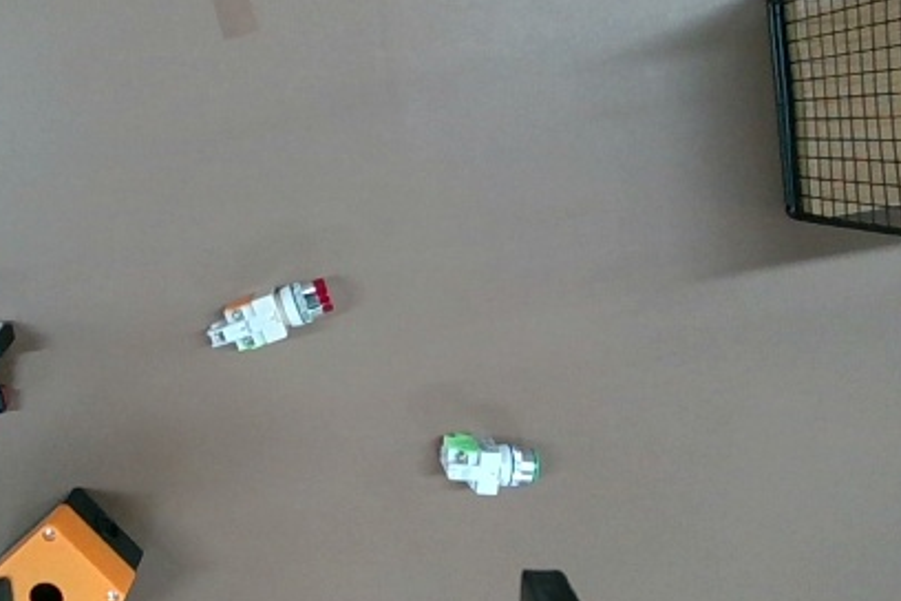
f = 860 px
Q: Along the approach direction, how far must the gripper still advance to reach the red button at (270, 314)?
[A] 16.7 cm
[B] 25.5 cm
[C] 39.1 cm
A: C
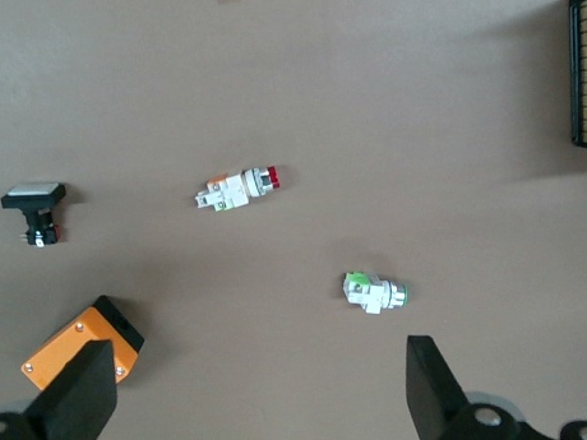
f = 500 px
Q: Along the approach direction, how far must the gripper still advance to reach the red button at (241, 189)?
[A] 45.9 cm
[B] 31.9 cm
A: B
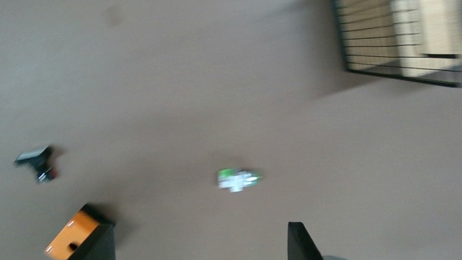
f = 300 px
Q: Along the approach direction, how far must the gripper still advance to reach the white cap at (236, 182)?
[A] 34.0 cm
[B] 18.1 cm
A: A
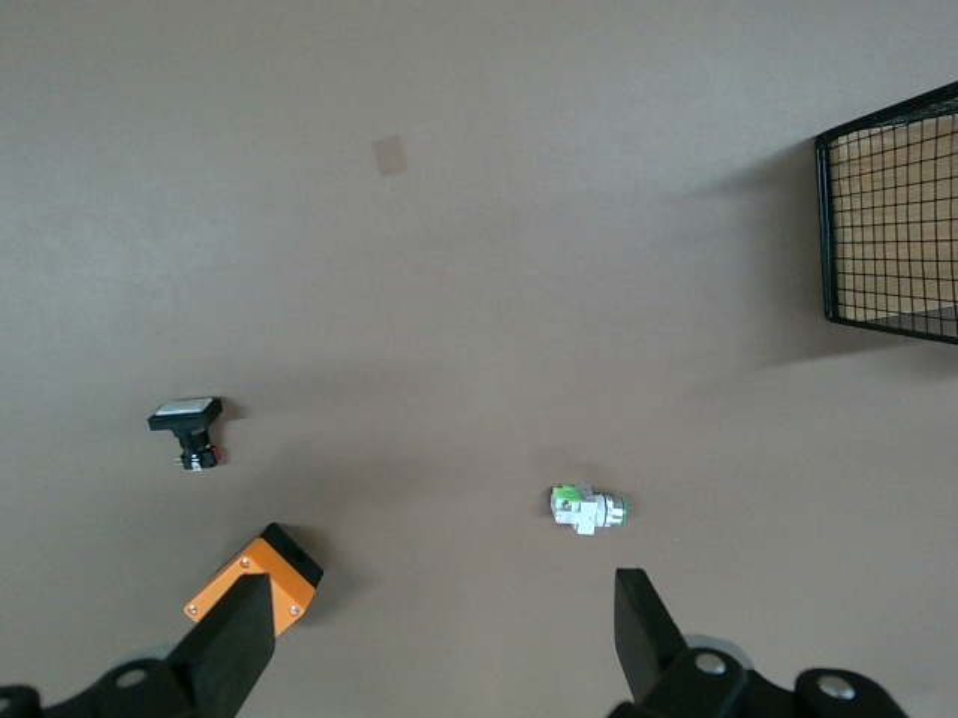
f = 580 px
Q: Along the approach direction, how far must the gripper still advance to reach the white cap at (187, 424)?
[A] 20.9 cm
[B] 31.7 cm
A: B
